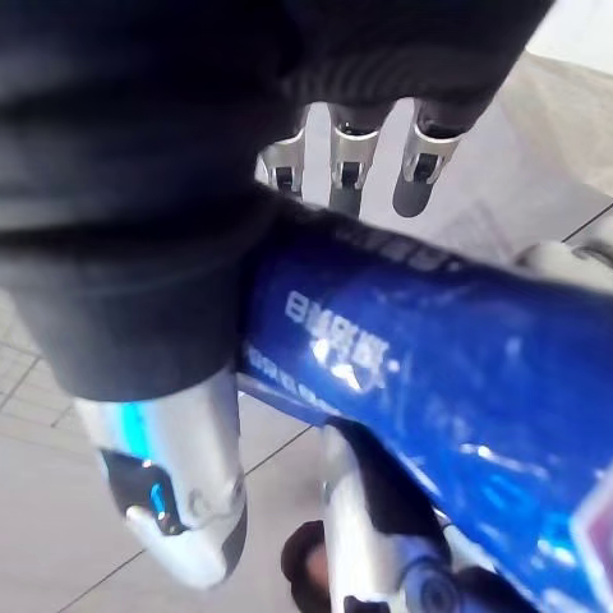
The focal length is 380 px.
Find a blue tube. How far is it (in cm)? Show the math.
Location: (506, 383)
Endpoints: (255, 261), (610, 464)
Size in pixels = sqrt((610 - 255)^2 + (464 - 261)^2) = 409 px
Physical size: about 6.3 cm
Distance = focal length * physical size / size in pixels = 380 * 6.3 / 409 = 5.9 cm
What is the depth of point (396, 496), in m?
0.069
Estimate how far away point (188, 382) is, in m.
0.068
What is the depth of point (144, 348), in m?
0.062
